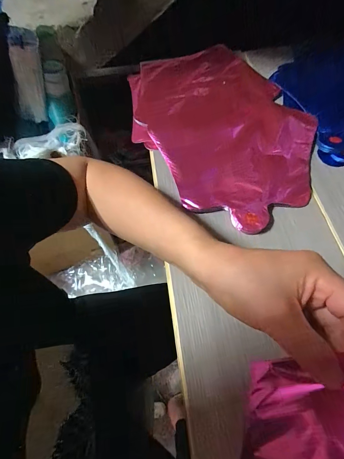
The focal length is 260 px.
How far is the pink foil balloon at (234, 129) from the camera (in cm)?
40.8
